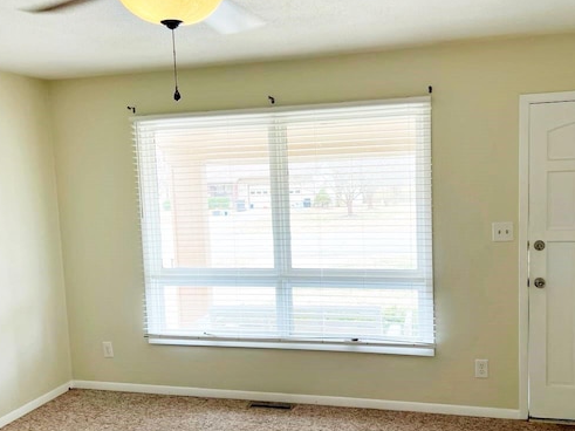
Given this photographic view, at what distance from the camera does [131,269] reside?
3694 mm

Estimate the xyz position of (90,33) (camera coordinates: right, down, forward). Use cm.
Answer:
(-101, -94, 266)

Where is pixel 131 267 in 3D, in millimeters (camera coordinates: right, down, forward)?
(-1136, 384, 3690)

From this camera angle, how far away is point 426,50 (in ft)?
9.83

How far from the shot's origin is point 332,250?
3.24 meters

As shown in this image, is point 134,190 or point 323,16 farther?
point 134,190

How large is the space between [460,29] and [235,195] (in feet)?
5.65

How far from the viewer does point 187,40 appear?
2796mm

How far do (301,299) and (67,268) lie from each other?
1856 mm

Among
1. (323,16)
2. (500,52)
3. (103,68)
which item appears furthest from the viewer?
(103,68)

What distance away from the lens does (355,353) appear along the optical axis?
10.6 feet

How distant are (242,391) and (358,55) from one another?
2.42 m

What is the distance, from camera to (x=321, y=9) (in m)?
2.34

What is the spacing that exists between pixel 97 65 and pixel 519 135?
2.69 metres

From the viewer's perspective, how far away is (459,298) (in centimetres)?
303

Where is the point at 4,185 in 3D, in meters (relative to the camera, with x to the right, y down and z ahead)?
(-1.88, -0.20, 3.42)

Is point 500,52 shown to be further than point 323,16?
Yes

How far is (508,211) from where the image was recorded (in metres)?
2.90

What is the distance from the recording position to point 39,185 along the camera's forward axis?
3.69 meters

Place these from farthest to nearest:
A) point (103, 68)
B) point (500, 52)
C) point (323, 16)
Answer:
point (103, 68) → point (500, 52) → point (323, 16)

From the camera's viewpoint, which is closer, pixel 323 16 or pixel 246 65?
pixel 323 16

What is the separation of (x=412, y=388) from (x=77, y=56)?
9.66 ft

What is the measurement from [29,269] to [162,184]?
1121 millimetres
